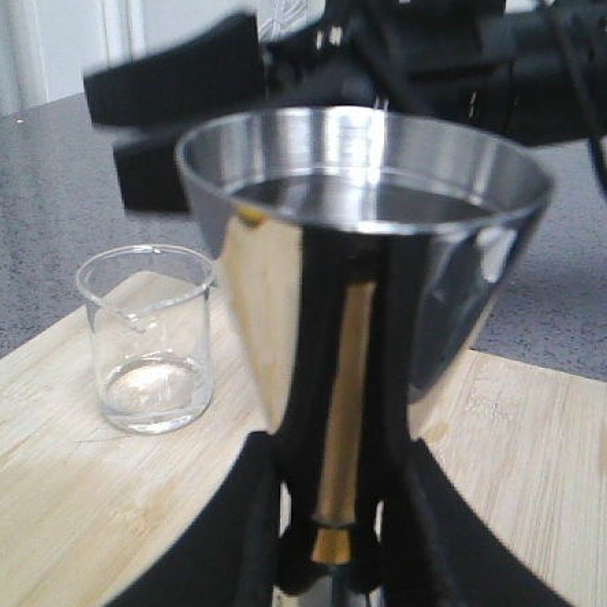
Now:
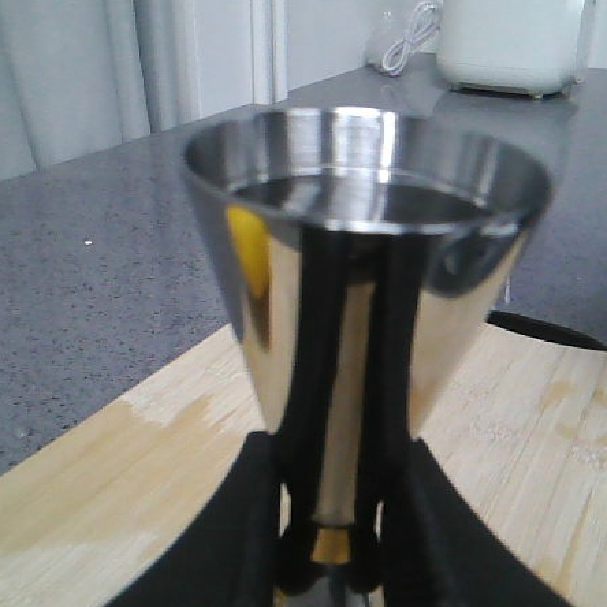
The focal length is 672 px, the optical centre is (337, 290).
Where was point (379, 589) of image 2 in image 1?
on the gripper
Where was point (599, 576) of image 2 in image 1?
hidden
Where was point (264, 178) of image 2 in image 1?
moved
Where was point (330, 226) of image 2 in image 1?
moved
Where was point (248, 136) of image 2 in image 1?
moved
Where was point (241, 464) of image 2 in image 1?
on the gripper
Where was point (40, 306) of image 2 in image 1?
out of view
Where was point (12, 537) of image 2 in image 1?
out of view
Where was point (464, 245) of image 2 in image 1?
on the gripper
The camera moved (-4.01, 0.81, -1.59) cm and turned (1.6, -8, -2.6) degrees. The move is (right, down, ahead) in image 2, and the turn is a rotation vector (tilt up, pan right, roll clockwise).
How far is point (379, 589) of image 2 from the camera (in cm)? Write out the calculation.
Same point in image 1: it moves with the camera, so can't triangulate
Depth ≈ 7.1 cm
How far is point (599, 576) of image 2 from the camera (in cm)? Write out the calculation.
Same point in image 1: hidden, so can't triangulate
Depth ≈ 22.0 cm
